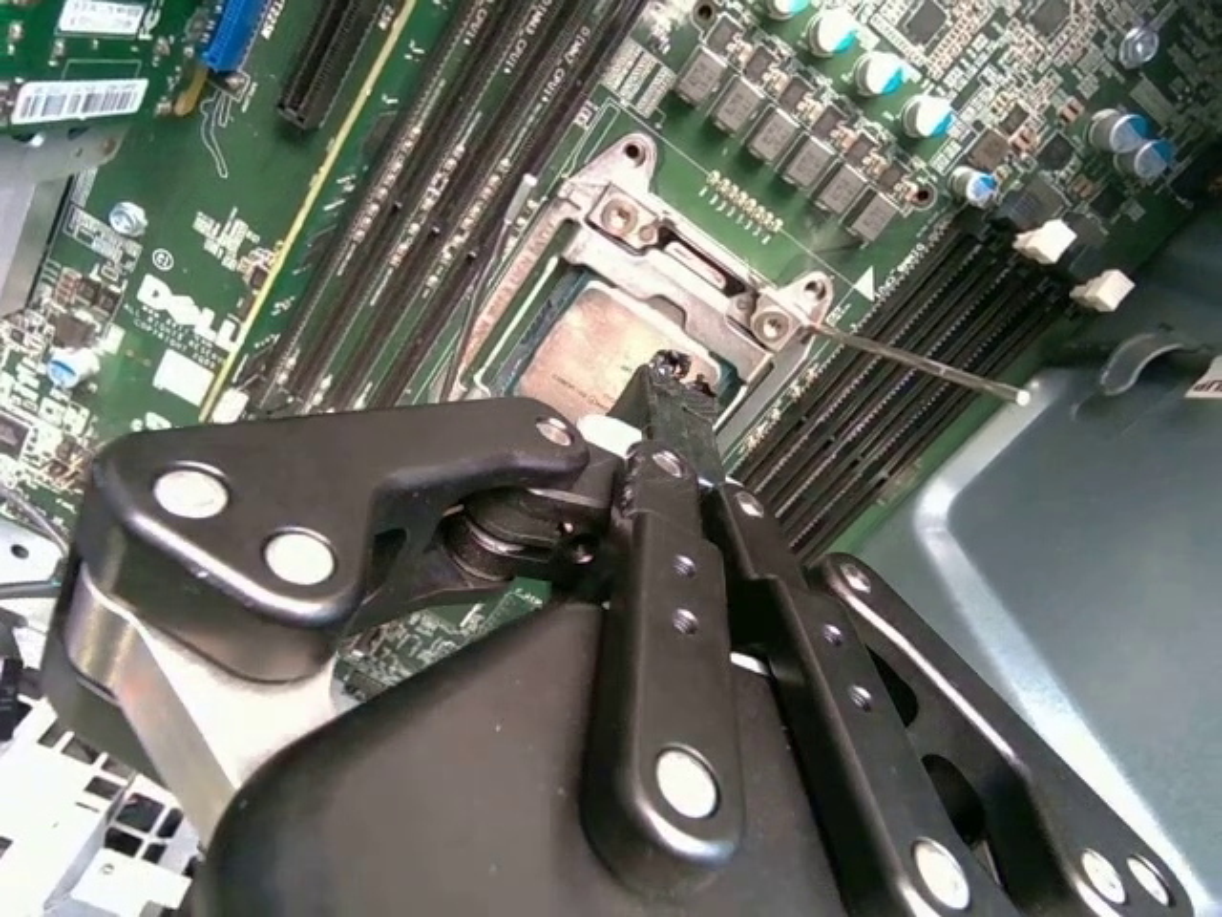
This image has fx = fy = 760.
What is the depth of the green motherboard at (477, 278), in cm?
18.4
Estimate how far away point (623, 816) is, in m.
0.06
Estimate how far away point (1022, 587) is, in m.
0.17
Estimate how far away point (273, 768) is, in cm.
5.7
